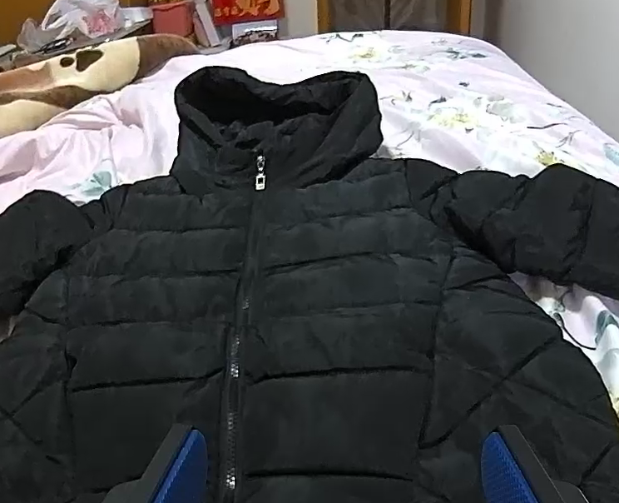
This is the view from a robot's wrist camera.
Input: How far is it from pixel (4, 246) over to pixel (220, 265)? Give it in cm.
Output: 27cm.
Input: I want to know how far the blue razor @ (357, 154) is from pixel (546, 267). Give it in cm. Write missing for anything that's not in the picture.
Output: missing
